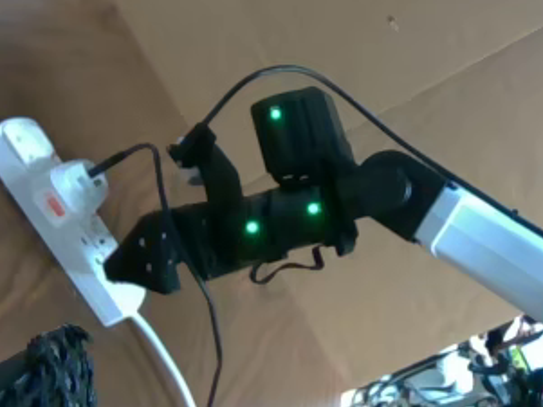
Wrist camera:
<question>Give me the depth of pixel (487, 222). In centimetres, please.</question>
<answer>About 42.4 cm</answer>
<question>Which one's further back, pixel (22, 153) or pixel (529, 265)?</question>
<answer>Pixel (22, 153)</answer>
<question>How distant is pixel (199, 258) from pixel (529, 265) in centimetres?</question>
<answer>About 26.4 cm</answer>
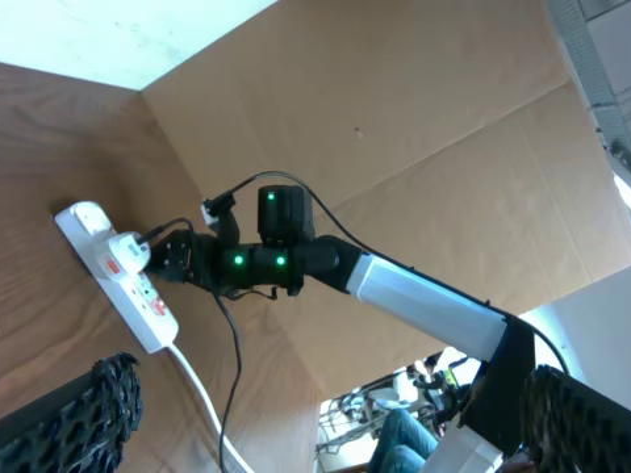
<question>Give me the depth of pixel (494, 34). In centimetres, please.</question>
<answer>About 78.2 cm</answer>
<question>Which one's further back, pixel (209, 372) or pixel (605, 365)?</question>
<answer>Pixel (605, 365)</answer>
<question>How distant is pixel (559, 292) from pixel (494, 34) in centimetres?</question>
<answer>About 54.1 cm</answer>
